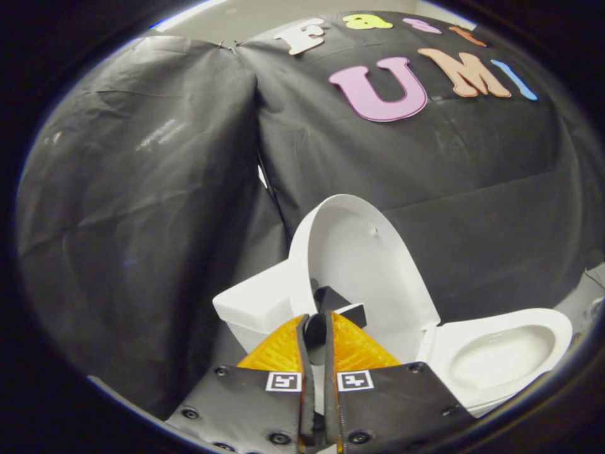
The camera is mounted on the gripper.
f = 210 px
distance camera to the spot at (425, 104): 45.9 centimeters
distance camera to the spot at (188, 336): 31.2 centimeters
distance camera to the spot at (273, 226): 61.4 centimeters
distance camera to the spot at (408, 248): 57.1 centimeters
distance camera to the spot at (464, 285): 50.8 centimeters
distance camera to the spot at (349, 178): 60.9 centimeters
